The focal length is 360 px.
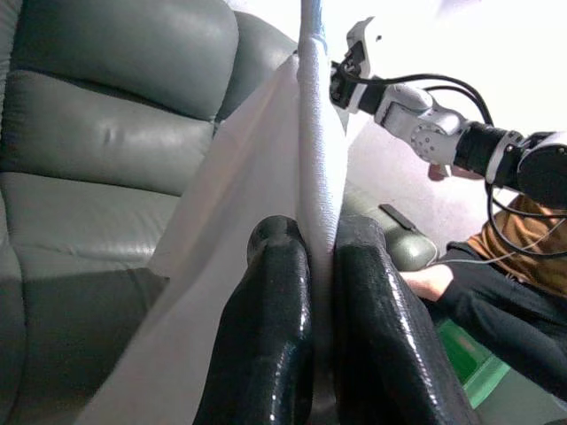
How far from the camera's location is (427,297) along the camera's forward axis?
1.05 m

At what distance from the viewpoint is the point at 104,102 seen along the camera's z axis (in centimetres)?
88.1

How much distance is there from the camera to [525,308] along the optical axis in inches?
39.99

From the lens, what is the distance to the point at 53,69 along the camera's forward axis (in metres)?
0.84

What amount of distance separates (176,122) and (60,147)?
0.29 meters

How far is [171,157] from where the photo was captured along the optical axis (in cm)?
97.2

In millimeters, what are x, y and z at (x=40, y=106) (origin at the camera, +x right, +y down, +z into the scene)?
(-574, -244, 827)

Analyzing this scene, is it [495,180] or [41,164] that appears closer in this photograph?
[495,180]

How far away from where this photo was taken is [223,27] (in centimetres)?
101.4

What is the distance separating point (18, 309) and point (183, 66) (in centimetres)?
70.2

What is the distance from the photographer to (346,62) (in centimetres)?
41.4

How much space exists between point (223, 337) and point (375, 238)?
3.7 cm

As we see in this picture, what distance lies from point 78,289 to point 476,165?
0.60 meters

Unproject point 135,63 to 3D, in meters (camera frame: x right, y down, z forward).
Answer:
(-0.375, -0.369, 0.884)

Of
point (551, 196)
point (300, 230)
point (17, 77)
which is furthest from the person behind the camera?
point (17, 77)

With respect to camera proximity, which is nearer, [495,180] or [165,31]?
[495,180]

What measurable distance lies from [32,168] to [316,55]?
0.93 metres

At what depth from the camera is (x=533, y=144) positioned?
1.182 ft

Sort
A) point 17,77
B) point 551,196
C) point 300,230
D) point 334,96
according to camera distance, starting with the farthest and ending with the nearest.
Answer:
point 17,77
point 334,96
point 551,196
point 300,230

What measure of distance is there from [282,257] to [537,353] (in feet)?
3.73

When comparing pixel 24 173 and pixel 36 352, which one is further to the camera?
pixel 24 173

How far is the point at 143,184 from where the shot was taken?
3.071ft

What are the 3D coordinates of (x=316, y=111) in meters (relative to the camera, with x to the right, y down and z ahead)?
(0.008, -0.028, 0.100)
